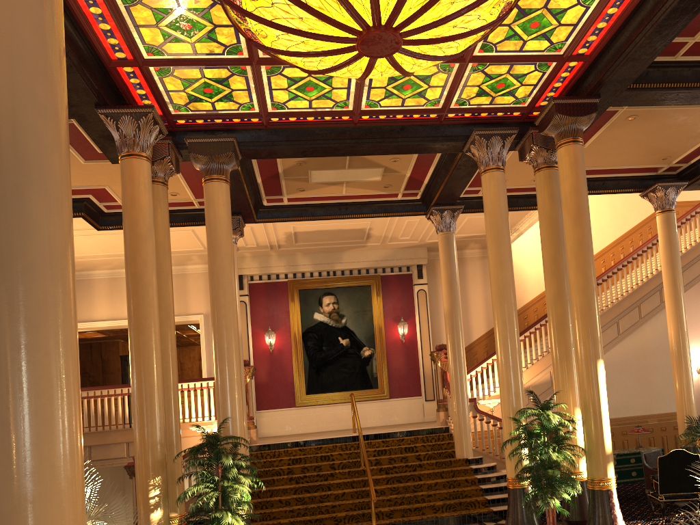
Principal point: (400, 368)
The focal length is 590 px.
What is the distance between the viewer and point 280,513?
1006 cm

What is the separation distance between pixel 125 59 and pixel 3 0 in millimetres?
4807

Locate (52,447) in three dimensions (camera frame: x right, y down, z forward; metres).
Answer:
(-1.37, 0.31, 2.37)

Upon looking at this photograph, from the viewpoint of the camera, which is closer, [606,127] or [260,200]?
[606,127]

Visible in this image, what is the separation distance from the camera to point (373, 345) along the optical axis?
53.6 ft

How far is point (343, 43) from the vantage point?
569cm

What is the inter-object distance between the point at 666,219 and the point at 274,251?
366 inches

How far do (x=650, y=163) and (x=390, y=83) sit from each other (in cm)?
609

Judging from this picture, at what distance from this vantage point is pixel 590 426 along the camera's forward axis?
7702mm

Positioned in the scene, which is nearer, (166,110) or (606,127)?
(166,110)

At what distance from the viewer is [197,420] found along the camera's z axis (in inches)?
826

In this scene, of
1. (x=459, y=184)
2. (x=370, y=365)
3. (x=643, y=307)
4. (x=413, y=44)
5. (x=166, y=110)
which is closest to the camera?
(x=413, y=44)

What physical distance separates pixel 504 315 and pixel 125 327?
462 inches

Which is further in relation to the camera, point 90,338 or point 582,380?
point 90,338

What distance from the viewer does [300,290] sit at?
637 inches

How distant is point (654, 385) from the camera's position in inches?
535

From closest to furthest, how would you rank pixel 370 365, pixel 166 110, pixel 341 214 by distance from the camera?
1. pixel 166 110
2. pixel 341 214
3. pixel 370 365

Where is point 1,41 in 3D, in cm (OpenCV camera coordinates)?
(-162, -132, 240)

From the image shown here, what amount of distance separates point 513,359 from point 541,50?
3.91m

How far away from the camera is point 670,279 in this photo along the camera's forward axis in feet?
37.7

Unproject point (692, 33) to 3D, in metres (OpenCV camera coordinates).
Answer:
(3.47, -4.00, 7.10)

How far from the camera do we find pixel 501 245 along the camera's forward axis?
8524mm

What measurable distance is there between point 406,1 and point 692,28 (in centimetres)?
389
